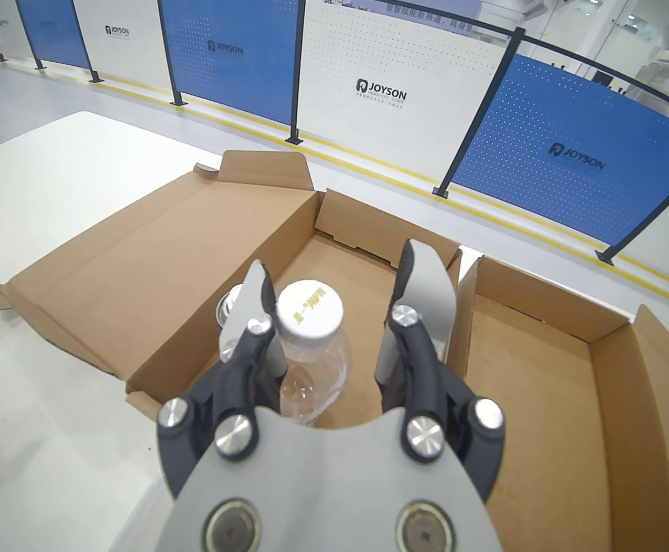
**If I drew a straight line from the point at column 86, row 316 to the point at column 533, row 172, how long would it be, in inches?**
93.9 inches

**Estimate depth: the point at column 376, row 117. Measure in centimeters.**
193.2 centimeters

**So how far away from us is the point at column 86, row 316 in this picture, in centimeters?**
22.9 centimeters

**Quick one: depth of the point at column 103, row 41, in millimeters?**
2369 millimeters

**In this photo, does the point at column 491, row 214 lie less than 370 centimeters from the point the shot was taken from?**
Yes

